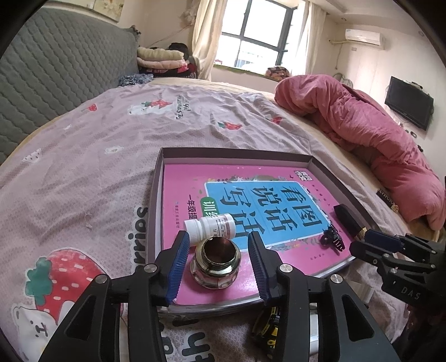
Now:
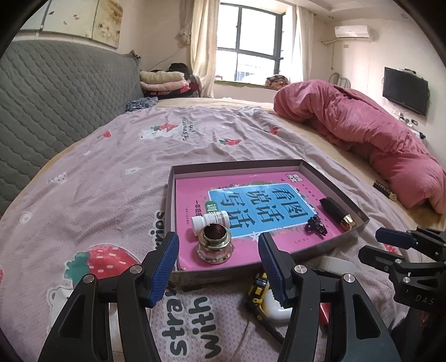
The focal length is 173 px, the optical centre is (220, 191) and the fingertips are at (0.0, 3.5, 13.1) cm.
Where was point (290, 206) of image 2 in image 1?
[302, 211]
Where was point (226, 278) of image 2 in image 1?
[229, 312]
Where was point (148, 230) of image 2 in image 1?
[126, 233]
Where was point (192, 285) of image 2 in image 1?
[185, 320]
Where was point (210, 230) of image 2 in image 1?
[214, 247]
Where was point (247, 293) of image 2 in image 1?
[259, 331]
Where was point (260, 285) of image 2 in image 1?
[277, 323]
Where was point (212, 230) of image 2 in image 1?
[216, 246]
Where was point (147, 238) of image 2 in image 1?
[123, 243]
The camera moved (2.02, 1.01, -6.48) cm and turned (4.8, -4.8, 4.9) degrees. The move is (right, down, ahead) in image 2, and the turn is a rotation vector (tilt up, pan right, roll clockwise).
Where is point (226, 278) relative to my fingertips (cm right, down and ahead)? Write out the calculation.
Match in image 1: (229, 312)
Lens distortion: too large to triangulate
Depth ≈ 16.6 cm
Right of the camera ≈ 0.6 cm
Down from the camera ≈ 9.2 cm
Offset = (right, down, depth) - fingertips = (0.6, 9.2, 16.6) - (0.0, 3.5, 13.1) = (0.6, 5.7, 3.5) cm
Between the fingers? no
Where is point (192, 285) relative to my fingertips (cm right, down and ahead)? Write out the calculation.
Match in image 1: (185, 320)
Lens distortion: too large to triangulate
Depth ≈ 16.3 cm
Right of the camera ≈ -2.9 cm
Down from the camera ≈ 10.1 cm
Offset = (right, down, depth) - fingertips = (-2.9, 10.1, 16.3) - (0.0, 3.5, 13.1) = (-2.9, 6.6, 3.2) cm
Between the fingers? no
